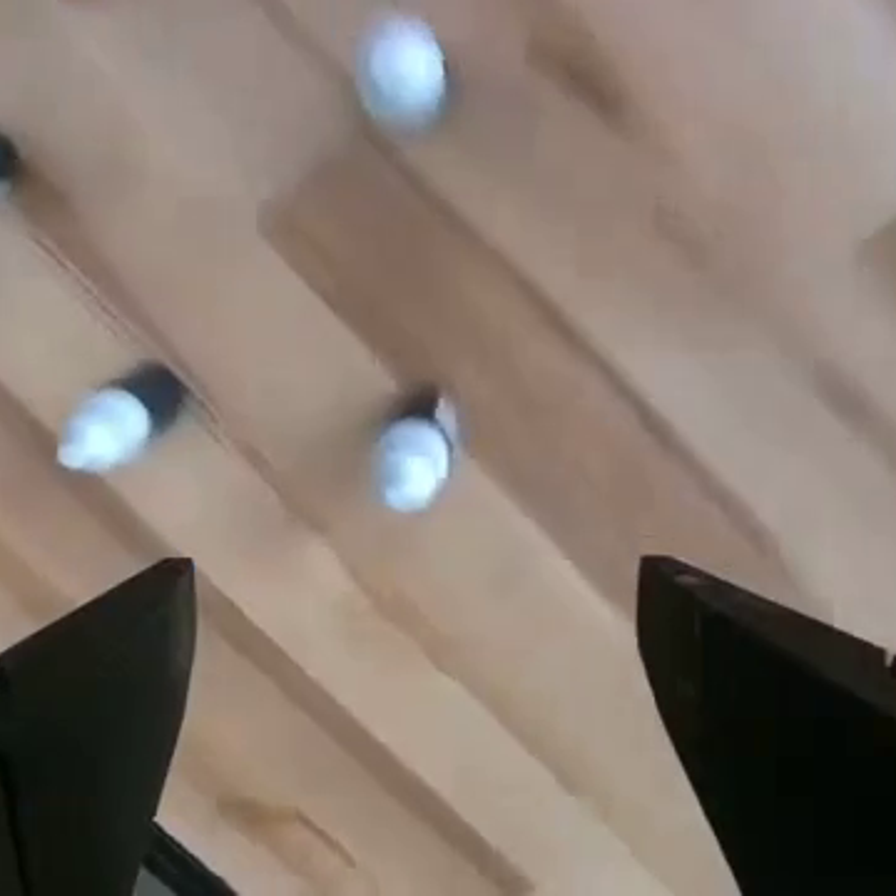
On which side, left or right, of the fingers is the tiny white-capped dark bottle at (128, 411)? left
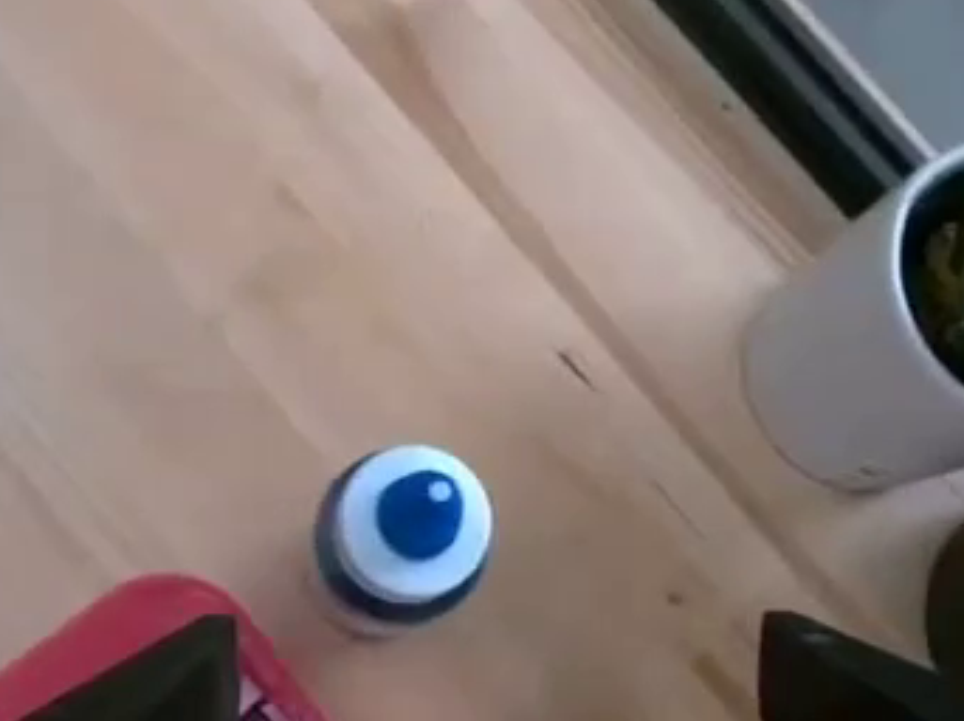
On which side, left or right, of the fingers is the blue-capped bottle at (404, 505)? left
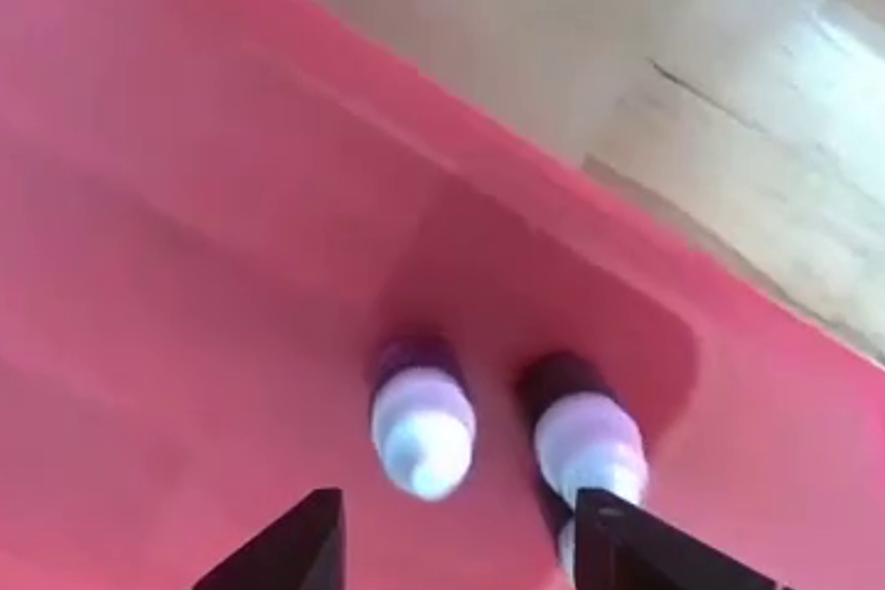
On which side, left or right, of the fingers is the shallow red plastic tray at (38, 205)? left
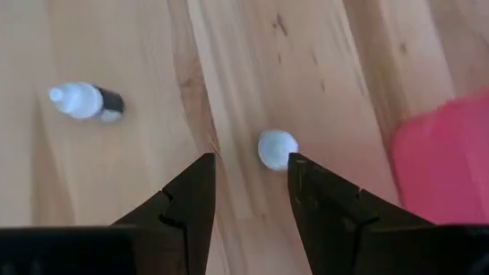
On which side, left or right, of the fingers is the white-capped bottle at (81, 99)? left
